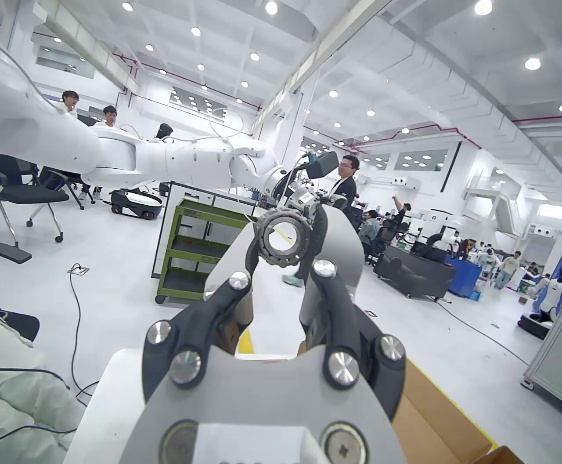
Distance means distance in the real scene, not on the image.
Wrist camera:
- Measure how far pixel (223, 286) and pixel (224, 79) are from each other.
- They're about 7.7 m apart.
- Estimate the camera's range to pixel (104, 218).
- Close to 2.7 m.
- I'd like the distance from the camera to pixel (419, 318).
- The camera is 2.6 m from pixel (419, 318).
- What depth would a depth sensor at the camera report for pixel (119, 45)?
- Somewhere near 5.2 m.
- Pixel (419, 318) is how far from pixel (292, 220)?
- I get 3.3 m.
